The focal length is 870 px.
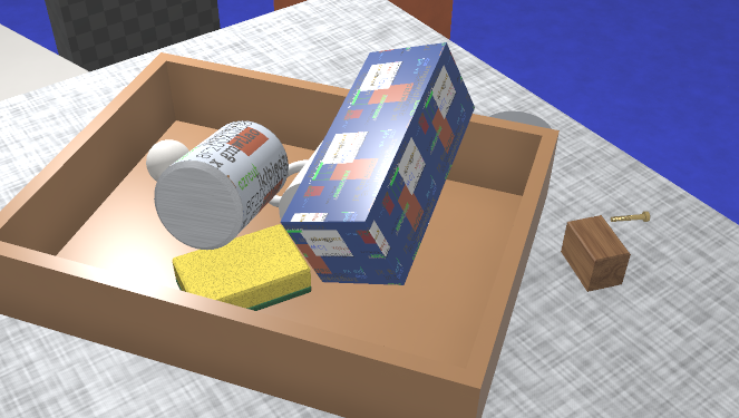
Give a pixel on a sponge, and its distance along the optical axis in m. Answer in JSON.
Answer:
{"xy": [246, 270], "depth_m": 0.699}

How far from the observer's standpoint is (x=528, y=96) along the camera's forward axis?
948 mm

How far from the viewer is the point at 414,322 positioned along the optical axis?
695 millimetres

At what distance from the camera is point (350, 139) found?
0.65 meters

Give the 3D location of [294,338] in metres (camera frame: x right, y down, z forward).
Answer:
(-0.051, 0.088, 0.589)

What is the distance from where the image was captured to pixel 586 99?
237.7 centimetres

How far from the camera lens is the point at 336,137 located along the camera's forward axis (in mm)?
663

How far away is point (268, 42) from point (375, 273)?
48.8 centimetres

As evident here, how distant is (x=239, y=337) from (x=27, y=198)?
22.5cm

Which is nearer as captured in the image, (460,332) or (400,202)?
(400,202)

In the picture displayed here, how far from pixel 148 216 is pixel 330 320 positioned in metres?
0.21

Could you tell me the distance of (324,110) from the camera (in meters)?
0.83

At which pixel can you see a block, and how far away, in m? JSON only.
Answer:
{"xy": [594, 253], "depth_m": 0.707}

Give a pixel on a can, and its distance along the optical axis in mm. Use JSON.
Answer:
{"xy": [221, 185], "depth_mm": 643}

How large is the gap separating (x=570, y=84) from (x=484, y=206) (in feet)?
5.67

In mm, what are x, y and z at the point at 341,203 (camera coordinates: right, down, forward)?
(-20, -4, 605)

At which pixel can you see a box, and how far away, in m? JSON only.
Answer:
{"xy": [381, 167], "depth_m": 0.614}

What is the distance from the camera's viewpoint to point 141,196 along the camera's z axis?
2.653 feet

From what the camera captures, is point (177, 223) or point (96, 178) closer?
point (177, 223)

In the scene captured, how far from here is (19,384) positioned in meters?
0.65
